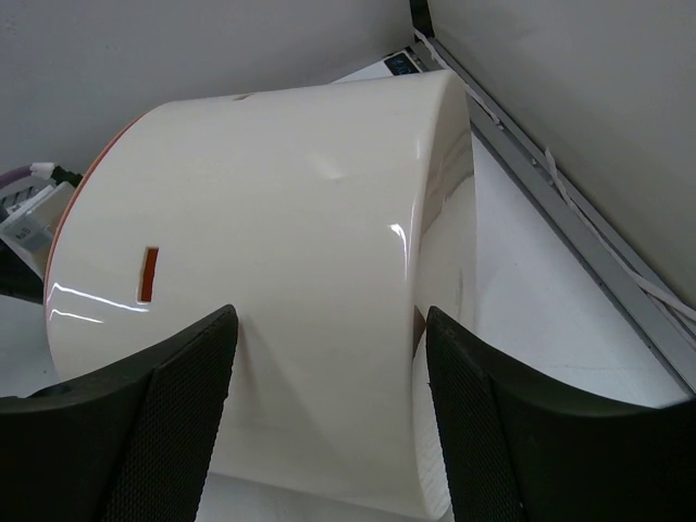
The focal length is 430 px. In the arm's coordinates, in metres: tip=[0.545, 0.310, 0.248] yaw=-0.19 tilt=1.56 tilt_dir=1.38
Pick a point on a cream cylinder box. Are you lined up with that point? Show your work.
Cream cylinder box: pixel (272, 196)
Spot straight below the gripper: (330, 314)
Offset right in the picture: about -0.014 m
Offset up in the picture: about 0.035 m
Picture right, in the arm's axes = (cos(yaw), sin(yaw)) = (cos(-0.19), sin(-0.19)) = (0.982, -0.189)
Picture up, in the arm's axes = (-sin(yaw), cos(yaw)) = (0.189, 0.982)
Move = offset right * picture right + offset up * picture up = -0.014 * (0.982, -0.189) + 0.035 * (0.189, 0.982) = (-0.007, 0.037) m
Goal = tip + move = (0.545, 0.310) + (-0.007, 0.037) = (0.538, 0.347) m
Length of the move = sqrt((-0.007)^2 + 0.037^2) = 0.038 m
Lined up (within 0.02 m)? 0.038 >= 0.02, so no
